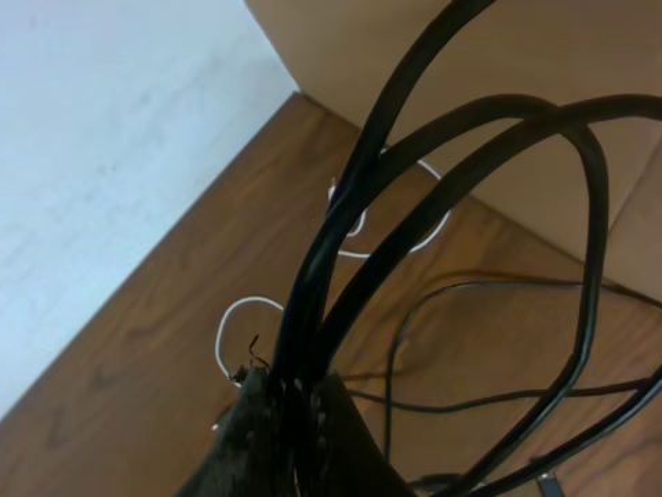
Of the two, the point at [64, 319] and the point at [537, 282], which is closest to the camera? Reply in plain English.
Pretty sure it's the point at [537, 282].
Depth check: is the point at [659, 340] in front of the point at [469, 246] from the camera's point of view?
yes
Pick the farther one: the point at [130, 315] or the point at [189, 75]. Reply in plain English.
The point at [130, 315] is further.
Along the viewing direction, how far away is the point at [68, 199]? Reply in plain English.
Somewhere near 46.7 cm.
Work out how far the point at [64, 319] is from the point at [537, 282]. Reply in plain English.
Around 55.6 cm.
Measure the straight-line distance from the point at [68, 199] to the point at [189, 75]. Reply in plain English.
My estimate is 19.3 cm.
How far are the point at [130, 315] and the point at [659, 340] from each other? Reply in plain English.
Roughly 56.2 cm.
